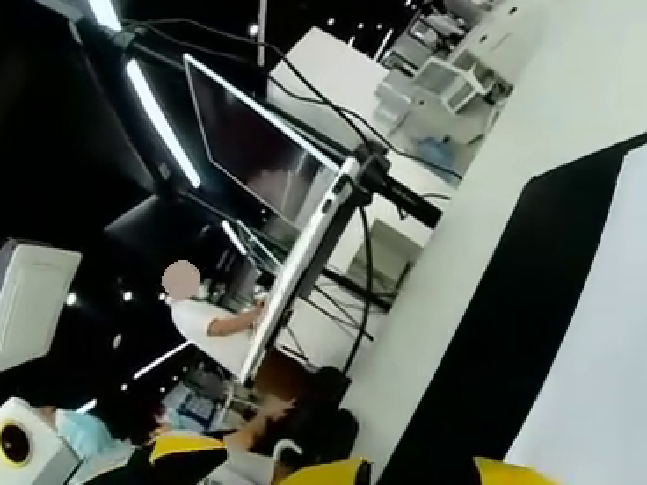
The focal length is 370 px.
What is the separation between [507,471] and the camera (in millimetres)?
86

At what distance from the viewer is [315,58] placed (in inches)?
170.33

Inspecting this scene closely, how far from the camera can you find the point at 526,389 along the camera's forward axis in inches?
5.86

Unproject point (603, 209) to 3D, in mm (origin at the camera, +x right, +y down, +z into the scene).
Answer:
(153, -25, 164)

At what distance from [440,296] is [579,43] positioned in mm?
392

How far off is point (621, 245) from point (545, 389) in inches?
3.21

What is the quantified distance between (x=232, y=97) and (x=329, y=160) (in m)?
0.14

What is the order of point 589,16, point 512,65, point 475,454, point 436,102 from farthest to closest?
point 436,102 > point 512,65 > point 589,16 > point 475,454

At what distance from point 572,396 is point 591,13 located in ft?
1.87

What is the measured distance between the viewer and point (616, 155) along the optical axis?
0.18 m

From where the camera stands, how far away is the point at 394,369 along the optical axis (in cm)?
31.8

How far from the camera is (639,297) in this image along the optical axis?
0.11m

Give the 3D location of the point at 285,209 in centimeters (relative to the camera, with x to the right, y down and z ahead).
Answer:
(-6.8, -5.8, 65.7)

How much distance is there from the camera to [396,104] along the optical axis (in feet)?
11.84

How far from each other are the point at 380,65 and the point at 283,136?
444.8cm

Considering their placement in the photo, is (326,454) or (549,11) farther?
(549,11)

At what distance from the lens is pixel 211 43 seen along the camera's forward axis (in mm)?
3362

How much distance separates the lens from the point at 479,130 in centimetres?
307.8

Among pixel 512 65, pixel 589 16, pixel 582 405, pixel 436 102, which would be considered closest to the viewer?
pixel 582 405

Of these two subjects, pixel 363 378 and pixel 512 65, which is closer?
pixel 363 378

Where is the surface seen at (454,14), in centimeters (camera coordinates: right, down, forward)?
(140.4, -293.6, 382.2)

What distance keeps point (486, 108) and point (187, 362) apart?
507.1 cm

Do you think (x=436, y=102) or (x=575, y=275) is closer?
(x=575, y=275)
